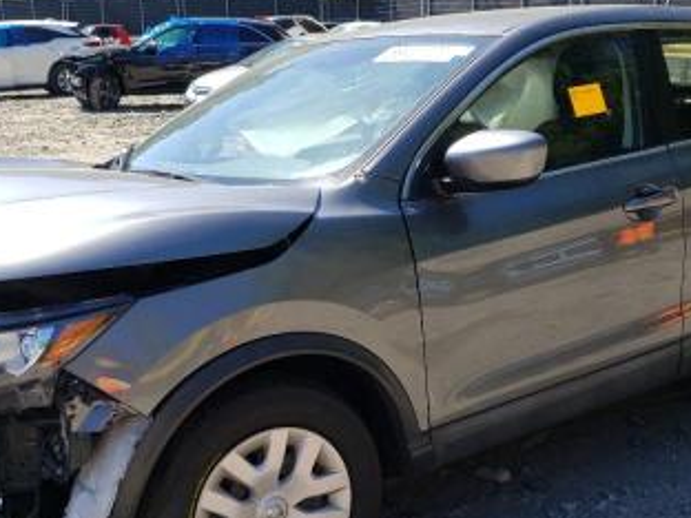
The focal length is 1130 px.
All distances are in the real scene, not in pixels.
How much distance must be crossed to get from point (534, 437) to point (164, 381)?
2234 millimetres

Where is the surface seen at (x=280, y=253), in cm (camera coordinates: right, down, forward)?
(-18, -1, 321)

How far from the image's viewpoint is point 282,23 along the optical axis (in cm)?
2780

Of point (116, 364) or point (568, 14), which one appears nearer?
point (116, 364)

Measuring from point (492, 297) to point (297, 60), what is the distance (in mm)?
1389

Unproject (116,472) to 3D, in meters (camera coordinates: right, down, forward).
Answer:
(-0.61, 0.57, 2.98)

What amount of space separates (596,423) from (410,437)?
5.53ft

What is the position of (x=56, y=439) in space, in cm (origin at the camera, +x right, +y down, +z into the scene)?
(-78, 49, 305)

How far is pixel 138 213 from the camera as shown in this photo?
310 centimetres

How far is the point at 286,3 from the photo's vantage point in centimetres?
4137

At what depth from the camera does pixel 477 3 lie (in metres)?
30.9

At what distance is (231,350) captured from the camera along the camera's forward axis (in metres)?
3.09

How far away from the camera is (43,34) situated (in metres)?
24.5

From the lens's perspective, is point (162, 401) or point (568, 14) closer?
point (162, 401)

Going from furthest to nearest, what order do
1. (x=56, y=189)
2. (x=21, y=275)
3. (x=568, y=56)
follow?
(x=568, y=56), (x=56, y=189), (x=21, y=275)

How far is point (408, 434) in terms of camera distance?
137 inches

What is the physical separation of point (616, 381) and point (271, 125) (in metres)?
1.55

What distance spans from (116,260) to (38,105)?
67.9 ft

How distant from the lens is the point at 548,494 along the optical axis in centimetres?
423

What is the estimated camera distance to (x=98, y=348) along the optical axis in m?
2.93

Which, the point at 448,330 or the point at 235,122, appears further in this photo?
the point at 235,122

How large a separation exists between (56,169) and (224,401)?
1255 mm

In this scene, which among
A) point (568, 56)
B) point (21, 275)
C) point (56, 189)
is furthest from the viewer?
point (568, 56)
